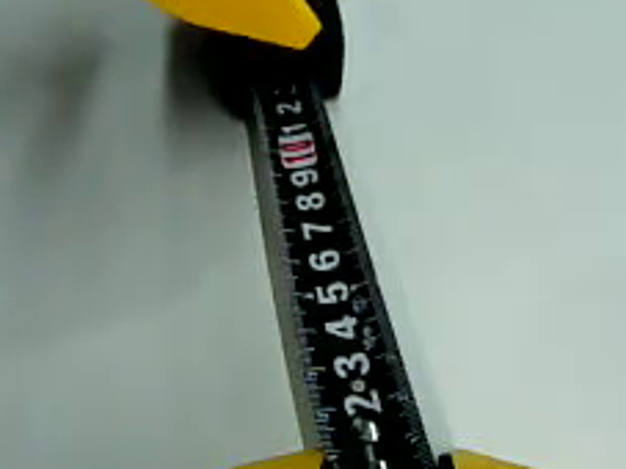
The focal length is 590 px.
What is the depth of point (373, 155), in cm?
18.8
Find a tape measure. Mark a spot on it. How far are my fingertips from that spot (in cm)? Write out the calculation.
Where the fingertips would meet: pixel (405, 434), depth ≈ 12.5 cm
Tape measure: pixel (340, 337), depth ≈ 12.9 cm
Ahead = object depth - fingertip depth = 12.9 - 12.5 = 0.4 cm
Right of the fingertips ≈ -1.5 cm
Down from the fingertips ≈ -2.3 cm
Straight-line distance = √(ahead² + right² + down²) = √(0.4² + (-1.5)² + (-2.3)²) = 2.8 cm
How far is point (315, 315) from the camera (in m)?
0.133
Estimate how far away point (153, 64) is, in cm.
22.7
